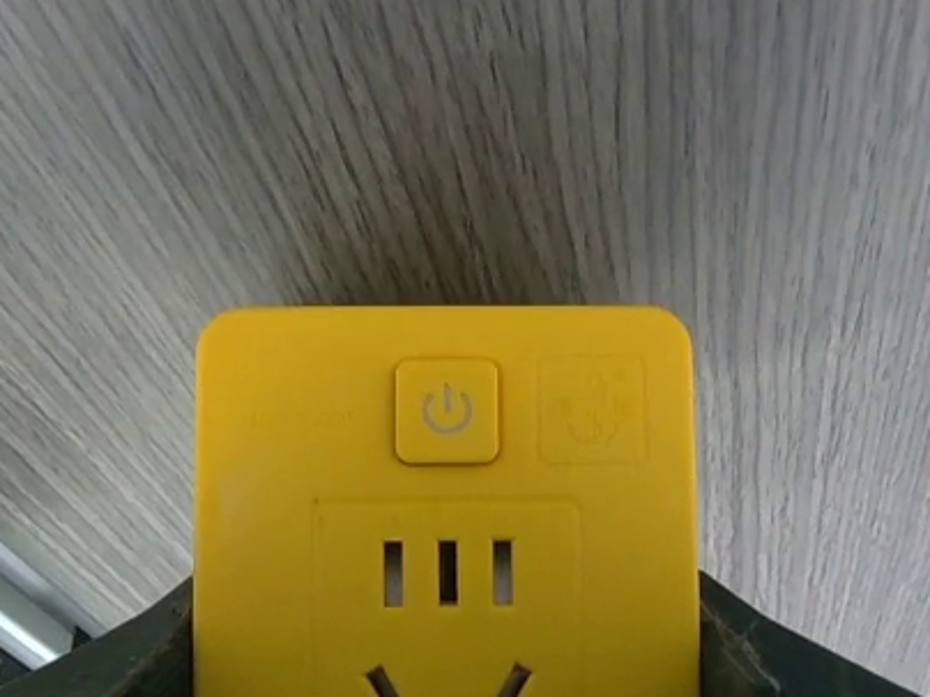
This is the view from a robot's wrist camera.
The distance separating the yellow cube plug adapter located at (447, 555) from the fingertips is 0.044 m.
